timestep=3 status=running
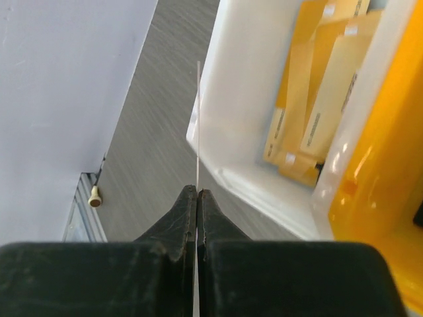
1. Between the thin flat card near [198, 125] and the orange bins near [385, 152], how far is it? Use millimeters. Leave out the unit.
121
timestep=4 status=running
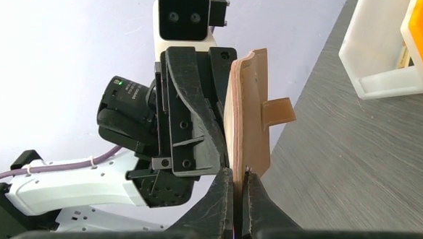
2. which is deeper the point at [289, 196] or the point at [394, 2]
point at [289, 196]
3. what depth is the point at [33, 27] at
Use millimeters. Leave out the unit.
704
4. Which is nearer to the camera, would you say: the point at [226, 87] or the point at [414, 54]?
point at [226, 87]
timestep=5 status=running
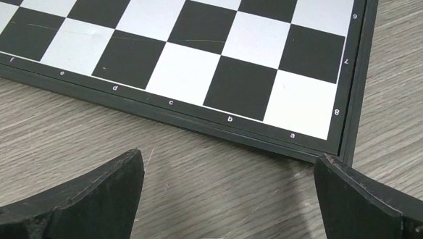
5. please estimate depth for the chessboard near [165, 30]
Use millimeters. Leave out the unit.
204
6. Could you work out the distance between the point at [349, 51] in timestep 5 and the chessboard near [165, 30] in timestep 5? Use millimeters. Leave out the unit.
117
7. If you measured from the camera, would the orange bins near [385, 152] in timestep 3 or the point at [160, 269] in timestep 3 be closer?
point at [160, 269] in timestep 3
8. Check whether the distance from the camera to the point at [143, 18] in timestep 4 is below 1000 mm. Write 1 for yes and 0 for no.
1
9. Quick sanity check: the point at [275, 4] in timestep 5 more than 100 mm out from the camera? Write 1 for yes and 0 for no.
1
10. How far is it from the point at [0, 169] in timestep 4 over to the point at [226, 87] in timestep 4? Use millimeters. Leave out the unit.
765
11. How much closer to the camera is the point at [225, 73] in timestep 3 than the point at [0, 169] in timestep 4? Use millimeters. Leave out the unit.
587
